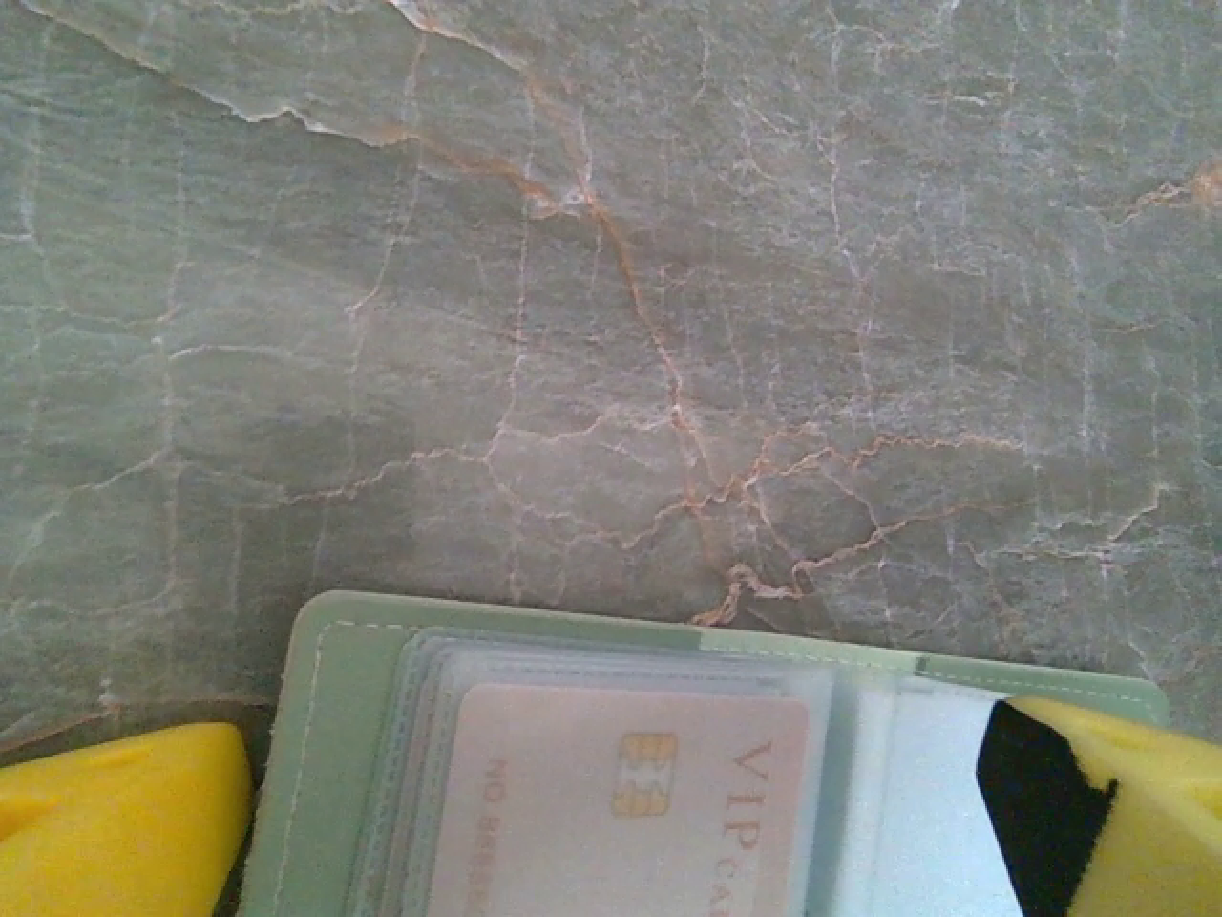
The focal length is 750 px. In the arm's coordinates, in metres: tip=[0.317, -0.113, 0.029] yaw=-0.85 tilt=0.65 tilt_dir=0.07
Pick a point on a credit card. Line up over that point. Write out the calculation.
Credit card: pixel (573, 765)
Where the gripper would land: (587, 721)
Gap right in the image: about -0.002 m
Gap up in the image: about -0.006 m
Image right, in the arm's axes = (cos(yaw), sin(yaw)) = (cos(-0.85), sin(-0.85)) = (0.660, -0.751)
Image up, in the arm's axes = (-sin(yaw), cos(yaw)) = (0.751, 0.660)
Move = gap right * image right + gap up * image up = -0.002 * (0.660, -0.751) + (-0.006) * (0.751, 0.660) = (-0.006, -0.002) m
Target = tip + move = (0.317, -0.113) + (-0.006, -0.002) = (0.311, -0.115) m
Length of the move = sqrt((-0.006)^2 + (-0.002)^2) = 0.006 m
Lined up before moving (within 0.02 m)? 0.006 < 0.02, so yes
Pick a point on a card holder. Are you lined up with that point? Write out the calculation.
Card holder: pixel (335, 765)
Where the gripper would land: (587, 721)
Gap right in the image: about -0.032 m
Gap up in the image: about -0.006 m
Image right, in the arm's axes = (cos(yaw), sin(yaw)) = (cos(-0.85), sin(-0.85)) = (0.660, -0.751)
Image up, in the arm's axes = (-sin(yaw), cos(yaw)) = (0.751, 0.660)
Move = gap right * image right + gap up * image up = -0.032 * (0.660, -0.751) + (-0.006) * (0.751, 0.660) = (-0.026, 0.020) m
Target = tip + move = (0.317, -0.113) + (-0.026, 0.020) = (0.291, -0.093) m
Length of the move = sqrt((-0.026)^2 + 0.020^2) = 0.033 m
Lined up (within 0.02 m)? 0.033 >= 0.02, so no
